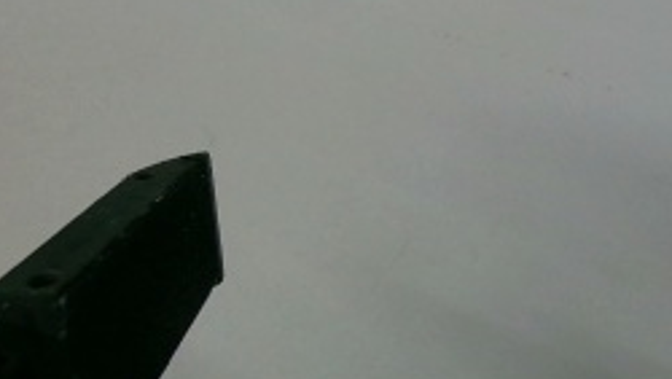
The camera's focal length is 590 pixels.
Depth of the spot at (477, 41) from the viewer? Roughly 20 centimetres
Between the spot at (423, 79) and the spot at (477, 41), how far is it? Roughly 3 centimetres
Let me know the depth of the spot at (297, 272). Roughly 16 centimetres
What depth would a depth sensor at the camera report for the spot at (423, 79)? Roughly 20 centimetres
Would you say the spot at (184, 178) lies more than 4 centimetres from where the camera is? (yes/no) Yes
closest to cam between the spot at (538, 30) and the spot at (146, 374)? The spot at (146, 374)
